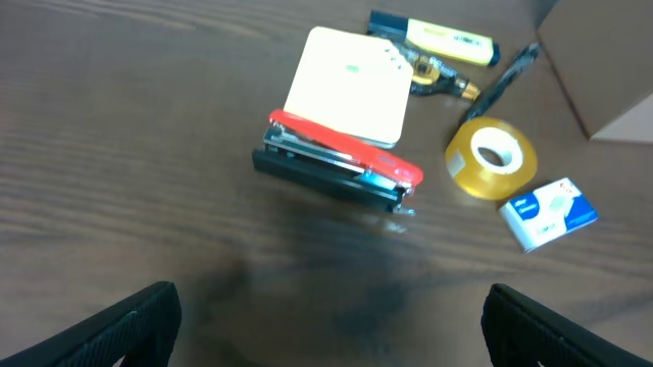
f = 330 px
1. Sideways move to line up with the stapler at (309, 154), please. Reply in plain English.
The sideways correction needed to align the end effector with the stapler at (309, 154) is 0.012m left.
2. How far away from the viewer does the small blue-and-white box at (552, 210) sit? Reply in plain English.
The camera's distance to the small blue-and-white box at (552, 210) comes out to 0.203m.
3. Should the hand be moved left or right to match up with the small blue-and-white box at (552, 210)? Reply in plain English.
With the gripper as reference, the small blue-and-white box at (552, 210) sits to the right.
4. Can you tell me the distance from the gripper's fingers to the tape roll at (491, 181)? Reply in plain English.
The distance from the fingertips to the tape roll at (491, 181) is 0.157m.
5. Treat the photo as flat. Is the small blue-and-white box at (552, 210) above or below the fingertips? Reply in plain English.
The small blue-and-white box at (552, 210) appears above the fingertips in the photo.
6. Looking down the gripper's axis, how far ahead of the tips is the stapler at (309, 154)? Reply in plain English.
To be level with the stapler at (309, 154), the gripper must still advance 0.117m.
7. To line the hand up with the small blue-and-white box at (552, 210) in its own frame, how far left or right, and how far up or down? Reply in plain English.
The in-plane displacement from the gripper axis to the small blue-and-white box at (552, 210) amounts to 0.138m right and 0.032m down.
